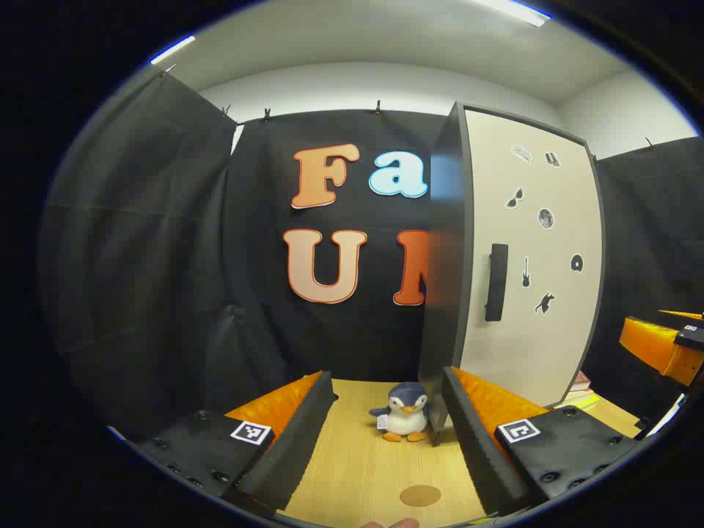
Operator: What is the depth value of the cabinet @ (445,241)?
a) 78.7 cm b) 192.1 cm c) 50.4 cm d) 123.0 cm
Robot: c) 50.4 cm
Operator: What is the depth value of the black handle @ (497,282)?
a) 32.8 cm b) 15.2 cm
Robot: a) 32.8 cm
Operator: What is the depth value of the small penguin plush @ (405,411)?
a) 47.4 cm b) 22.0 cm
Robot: a) 47.4 cm
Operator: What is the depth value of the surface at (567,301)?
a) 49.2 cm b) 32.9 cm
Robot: b) 32.9 cm
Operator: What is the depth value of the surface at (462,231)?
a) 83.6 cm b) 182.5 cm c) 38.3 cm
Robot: c) 38.3 cm
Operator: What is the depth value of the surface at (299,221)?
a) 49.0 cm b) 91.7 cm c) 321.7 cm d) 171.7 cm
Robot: b) 91.7 cm
